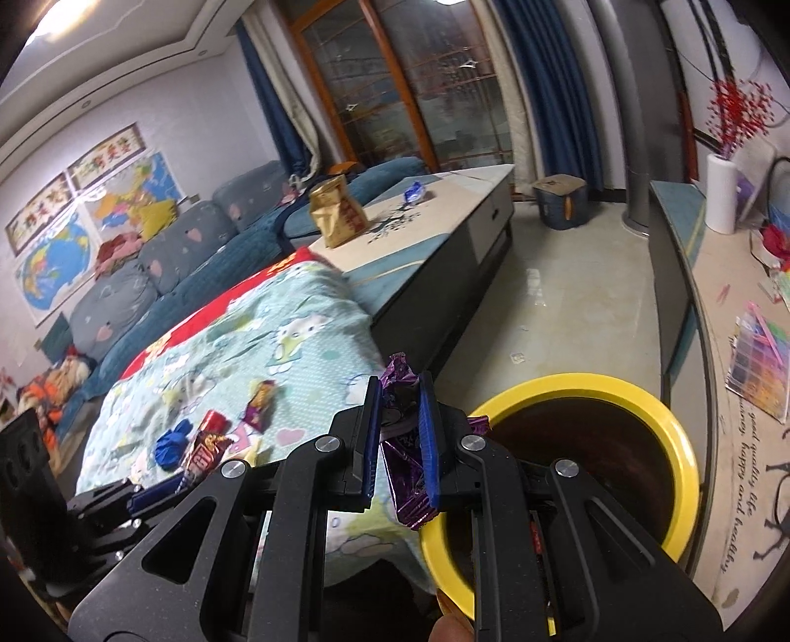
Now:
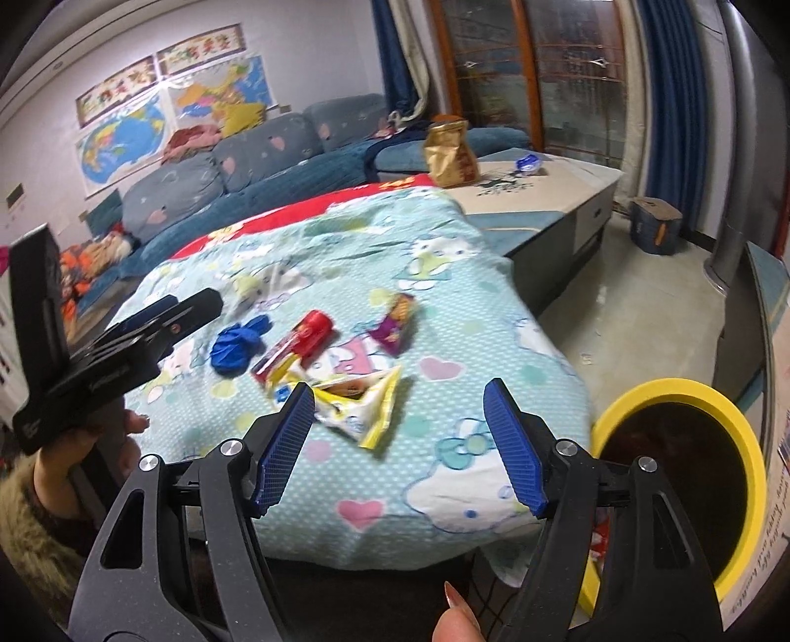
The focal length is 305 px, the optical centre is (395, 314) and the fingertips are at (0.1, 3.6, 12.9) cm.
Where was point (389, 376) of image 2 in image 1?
[250, 451]
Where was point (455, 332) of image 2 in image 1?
[303, 403]
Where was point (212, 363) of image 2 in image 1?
[158, 463]
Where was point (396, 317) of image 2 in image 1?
[254, 404]
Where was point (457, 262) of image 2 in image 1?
[307, 340]
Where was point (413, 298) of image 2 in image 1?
[273, 382]
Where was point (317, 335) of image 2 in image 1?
[214, 429]
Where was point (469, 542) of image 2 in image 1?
[333, 562]
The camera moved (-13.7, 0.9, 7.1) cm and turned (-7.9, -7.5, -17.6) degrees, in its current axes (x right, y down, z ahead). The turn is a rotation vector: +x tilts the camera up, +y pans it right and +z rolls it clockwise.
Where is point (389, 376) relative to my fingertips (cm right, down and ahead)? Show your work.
In image 1: (250, 451)
Lens distortion: too large to triangulate
Estimated depth ≈ 22.8 cm
Right of the camera = (x − centre x) × depth ÷ focal length = (389 − 395) × 22.8 ÷ 305 = -0.4 cm
Down from the camera = (y − centre y) × depth ÷ focal length = (376 − 314) × 22.8 ÷ 305 = 4.6 cm
From the fingertips = (right, down, depth) − fingertips = (-0.4, 4.6, 22.8) − (0.1, 3.6, 12.9) = (-0.5, 1.0, 9.9) cm
Between the fingers? no
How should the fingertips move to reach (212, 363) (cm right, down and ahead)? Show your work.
In image 1: (158, 463)
Lens distortion: too large to triangulate
Estimated depth ≈ 28.5 cm
Right of the camera ≈ -19.8 cm
Down from the camera ≈ 5.3 cm
From the fingertips = (right, down, depth) − fingertips = (-19.8, 5.3, 28.5) − (0.1, 3.6, 12.9) = (-19.9, 1.7, 15.6) cm
Between the fingers? no
